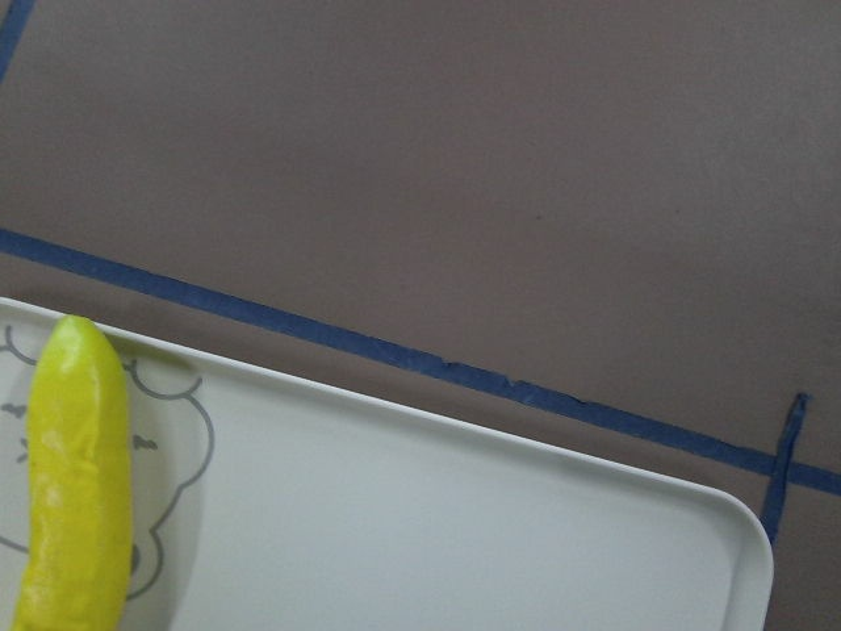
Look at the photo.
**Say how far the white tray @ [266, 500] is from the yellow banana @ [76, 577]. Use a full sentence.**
A straight line from the white tray @ [266, 500] to the yellow banana @ [76, 577] would be 2.9 in long.

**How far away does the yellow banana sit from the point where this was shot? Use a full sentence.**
From where the picture was taken, the yellow banana is about 8.8 in away.

